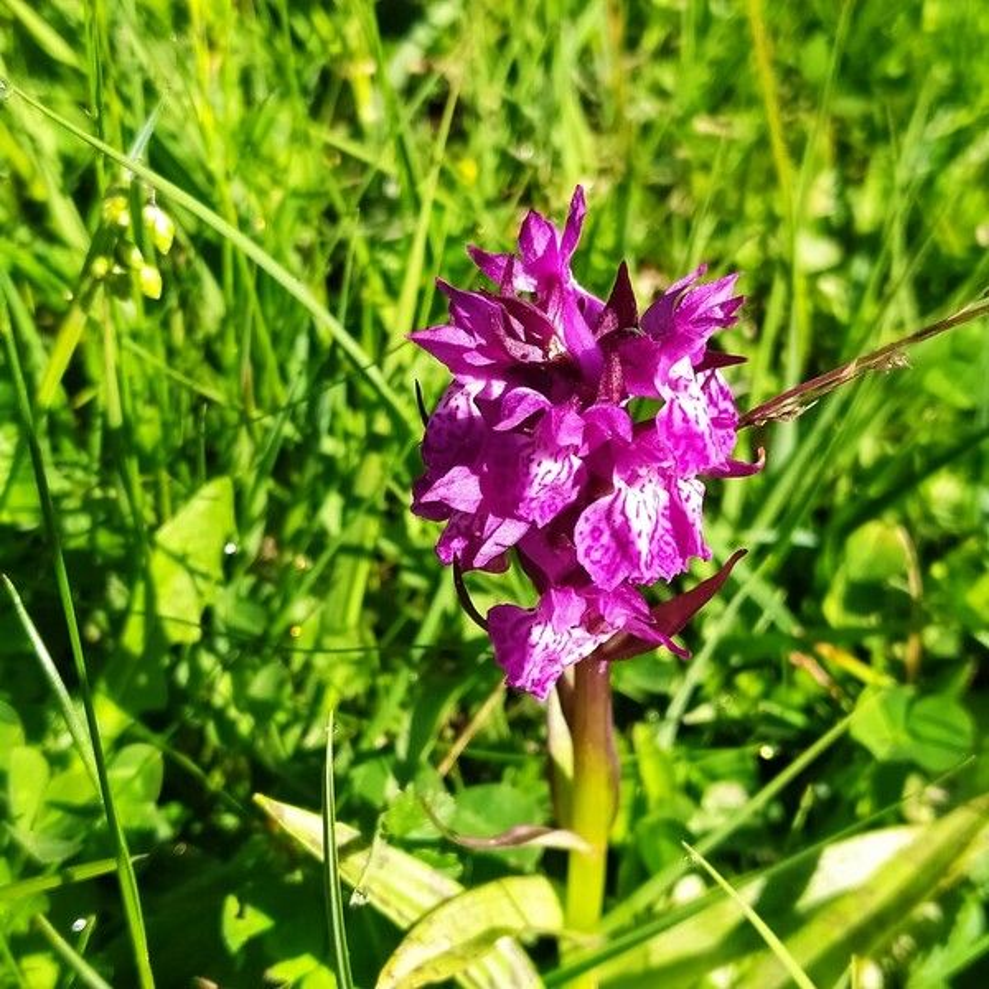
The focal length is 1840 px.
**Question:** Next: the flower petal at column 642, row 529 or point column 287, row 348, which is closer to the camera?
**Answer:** flower petal at column 642, row 529

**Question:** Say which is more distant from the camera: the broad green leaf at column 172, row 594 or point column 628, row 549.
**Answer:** broad green leaf at column 172, row 594

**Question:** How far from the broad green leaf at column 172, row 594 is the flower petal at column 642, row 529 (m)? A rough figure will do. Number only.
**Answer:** 0.07

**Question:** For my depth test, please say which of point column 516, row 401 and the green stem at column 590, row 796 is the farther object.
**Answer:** green stem at column 590, row 796

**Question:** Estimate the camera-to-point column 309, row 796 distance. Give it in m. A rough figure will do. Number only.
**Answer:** 0.20

